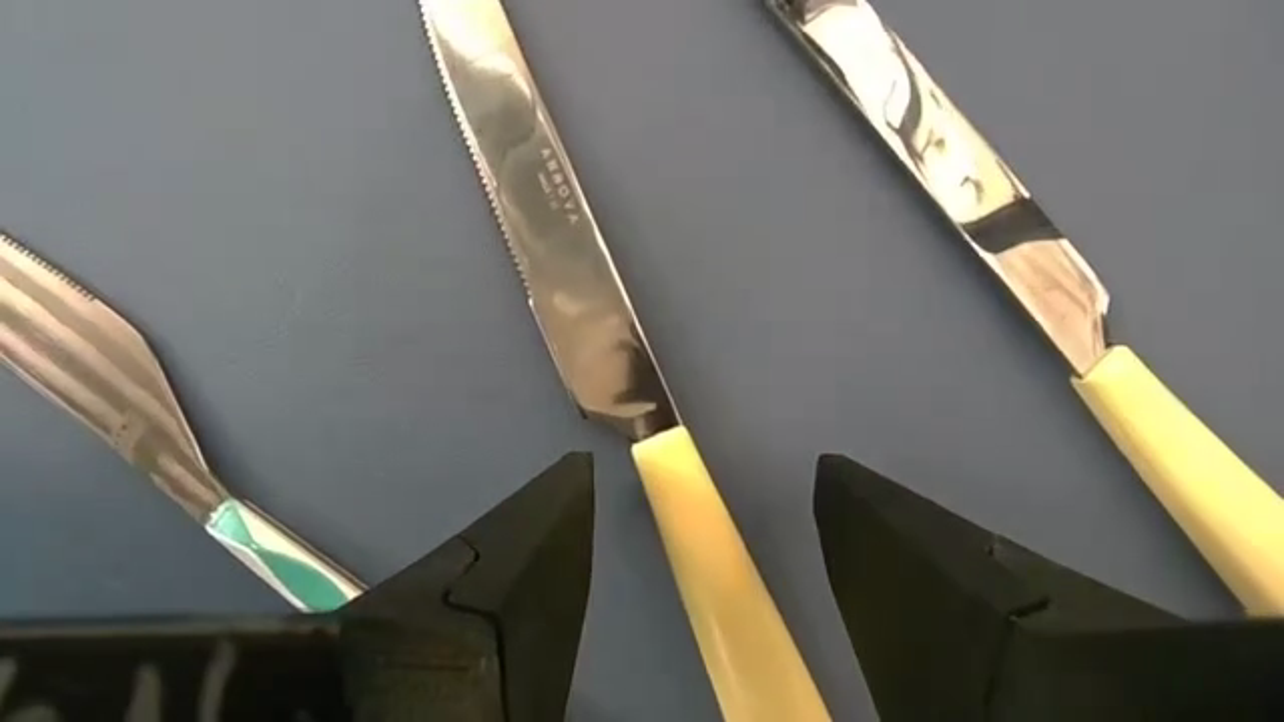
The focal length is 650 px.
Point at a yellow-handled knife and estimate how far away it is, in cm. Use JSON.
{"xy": [1224, 504], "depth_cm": 9.9}
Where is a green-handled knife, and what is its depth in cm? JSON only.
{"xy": [73, 347], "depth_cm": 11.1}
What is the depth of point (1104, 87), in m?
0.112
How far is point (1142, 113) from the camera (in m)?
0.112
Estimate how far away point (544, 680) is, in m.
0.074
